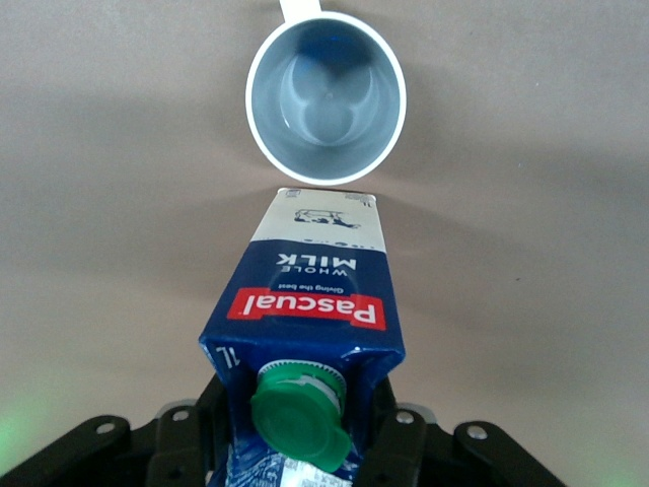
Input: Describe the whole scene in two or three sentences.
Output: A black gripper holds a dark-blue and white Pascual whole milk carton with a green cap, which appears upside down in the view. Beyond it, a white cup with a handle sits on a plain beige-grey surface, and it looks empty.
Input: which of the cup seen at (325, 100) and the dark-blue milk seen at (309, 305) does the camera see from farther away
Tell me briefly.
Output: The cup is further.
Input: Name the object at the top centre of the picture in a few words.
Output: A white cup
Input: How far back from the lens is pixel (134, 261)? Tell me briefly.
Output: The camera is 13.7 inches from pixel (134, 261).
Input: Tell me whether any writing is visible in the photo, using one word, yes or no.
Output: Yes
